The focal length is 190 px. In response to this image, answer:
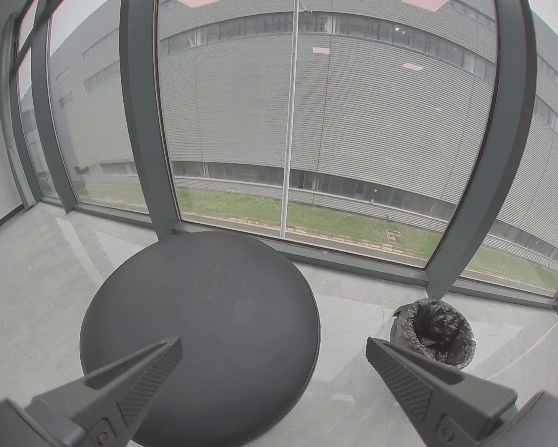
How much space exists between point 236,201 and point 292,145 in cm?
37.8

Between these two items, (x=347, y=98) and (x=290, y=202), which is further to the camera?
(x=290, y=202)

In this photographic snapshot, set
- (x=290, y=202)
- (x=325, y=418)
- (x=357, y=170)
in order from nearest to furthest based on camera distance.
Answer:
(x=325, y=418) → (x=357, y=170) → (x=290, y=202)

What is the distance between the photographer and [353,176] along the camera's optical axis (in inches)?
28.94

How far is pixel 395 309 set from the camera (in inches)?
27.79

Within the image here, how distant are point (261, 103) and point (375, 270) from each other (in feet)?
2.834

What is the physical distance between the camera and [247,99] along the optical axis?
69.1 centimetres

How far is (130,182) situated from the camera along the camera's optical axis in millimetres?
1063

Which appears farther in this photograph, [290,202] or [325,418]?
[290,202]

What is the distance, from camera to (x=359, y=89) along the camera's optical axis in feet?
1.901

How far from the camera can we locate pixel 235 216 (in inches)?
38.96

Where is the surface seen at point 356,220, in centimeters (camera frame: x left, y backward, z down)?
(-34.0, -82.5, -1.8)

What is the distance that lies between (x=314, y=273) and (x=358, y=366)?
1.446 ft

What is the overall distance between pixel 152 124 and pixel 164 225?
540mm

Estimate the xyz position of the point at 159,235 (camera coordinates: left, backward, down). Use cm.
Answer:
(68.3, -100.2, 5.5)

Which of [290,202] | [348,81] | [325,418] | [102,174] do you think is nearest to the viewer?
[325,418]

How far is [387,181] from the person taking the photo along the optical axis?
704 mm

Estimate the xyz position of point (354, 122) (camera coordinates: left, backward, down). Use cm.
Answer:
(-26.9, -64.0, -36.3)

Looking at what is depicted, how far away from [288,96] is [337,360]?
3.044 ft

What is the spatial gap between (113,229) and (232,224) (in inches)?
35.31

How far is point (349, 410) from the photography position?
0.389 meters

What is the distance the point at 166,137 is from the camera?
84.9 cm

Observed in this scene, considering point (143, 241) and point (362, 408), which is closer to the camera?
point (362, 408)
